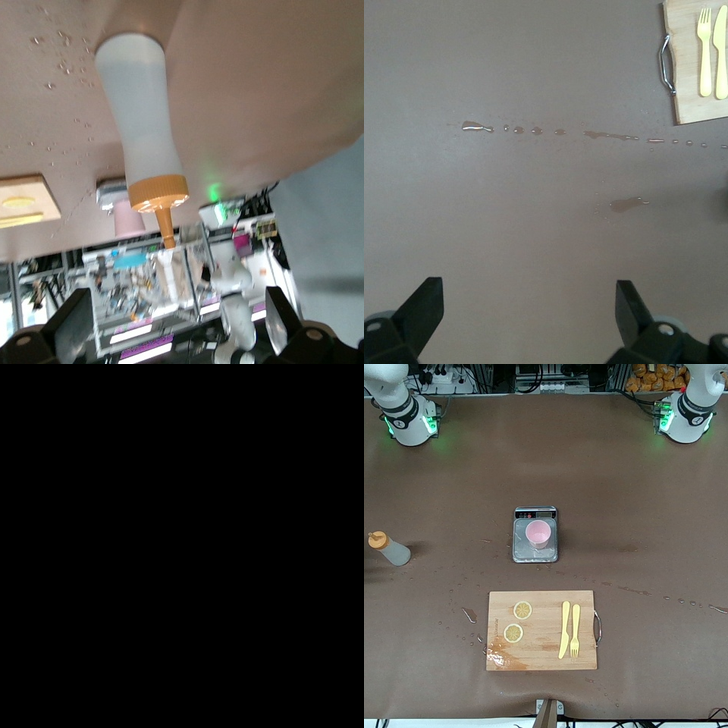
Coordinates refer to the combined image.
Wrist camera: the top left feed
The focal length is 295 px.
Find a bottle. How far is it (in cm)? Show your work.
Location: (142, 128)
Endpoints: (124, 33), (168, 248)
Size in pixels = sqrt((168 - 124)**2 + (248 - 33)**2) = 219 px
Actual size ~ 20.8 cm
Depth = focal length * actual size / size in pixels = 295 * 20.8 / 219 = 28.0 cm
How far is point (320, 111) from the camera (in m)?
0.577
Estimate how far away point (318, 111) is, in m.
0.573
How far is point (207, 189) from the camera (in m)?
1.066
